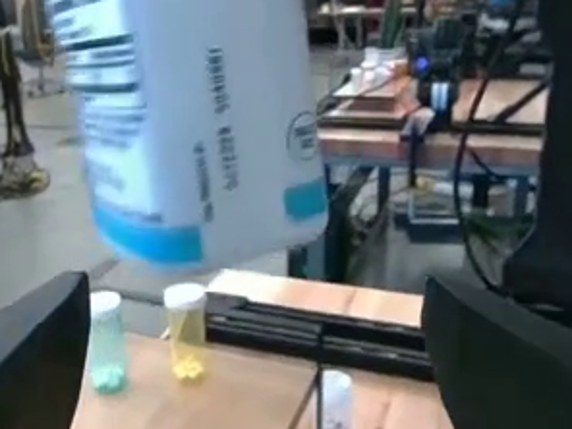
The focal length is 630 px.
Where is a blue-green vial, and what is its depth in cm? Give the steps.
Position in the image: (107, 339)
Edges: (107, 292), (107, 393)
Apparent span = 393 - 292 = 101 px
True span ≈ 6.8 cm
Depth = focal length · true span / apparent span = 630 · 6.8 / 101 = 42.4 cm
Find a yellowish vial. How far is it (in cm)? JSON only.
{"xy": [184, 298], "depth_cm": 40.3}
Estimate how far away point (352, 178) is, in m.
2.434
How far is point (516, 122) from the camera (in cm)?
164.1
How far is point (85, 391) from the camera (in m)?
0.412
